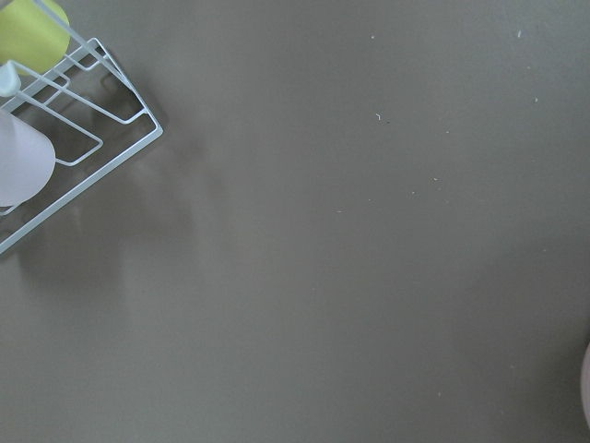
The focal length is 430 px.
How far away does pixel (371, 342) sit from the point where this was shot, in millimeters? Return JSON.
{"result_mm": 406}

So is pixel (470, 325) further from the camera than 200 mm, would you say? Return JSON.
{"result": true}

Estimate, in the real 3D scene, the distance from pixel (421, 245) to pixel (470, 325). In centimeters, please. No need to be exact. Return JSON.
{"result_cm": 9}

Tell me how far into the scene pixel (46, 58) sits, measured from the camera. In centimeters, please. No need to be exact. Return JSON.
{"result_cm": 37}

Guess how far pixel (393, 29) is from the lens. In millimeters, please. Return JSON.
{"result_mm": 442}

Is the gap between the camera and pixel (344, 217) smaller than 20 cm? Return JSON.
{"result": false}

